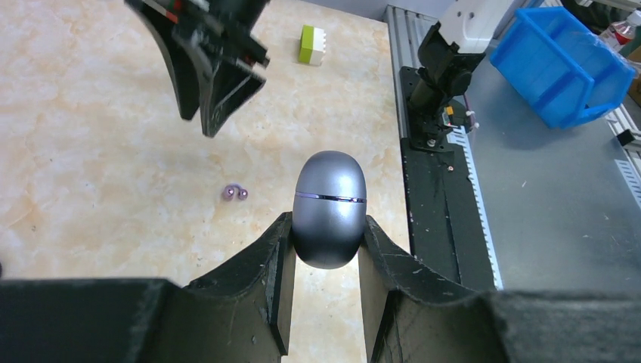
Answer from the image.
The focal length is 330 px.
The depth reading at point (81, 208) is 36.5 cm.
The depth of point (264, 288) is 6.8 cm.
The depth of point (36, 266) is 32.7 cm.
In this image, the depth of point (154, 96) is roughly 46.8 cm.
